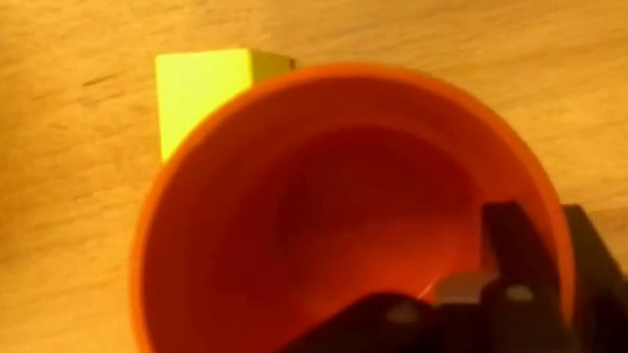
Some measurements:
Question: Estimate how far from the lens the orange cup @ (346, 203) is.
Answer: 0.214 meters.

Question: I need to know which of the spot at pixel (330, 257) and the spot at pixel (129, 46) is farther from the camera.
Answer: The spot at pixel (129, 46).

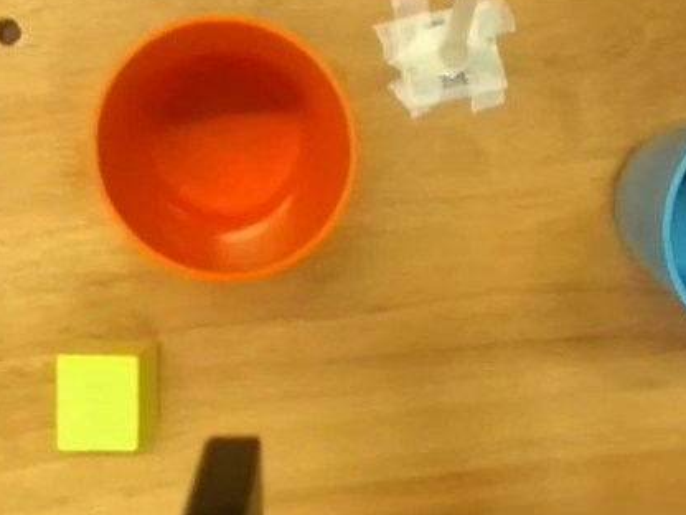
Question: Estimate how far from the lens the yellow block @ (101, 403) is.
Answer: 0.419 meters.

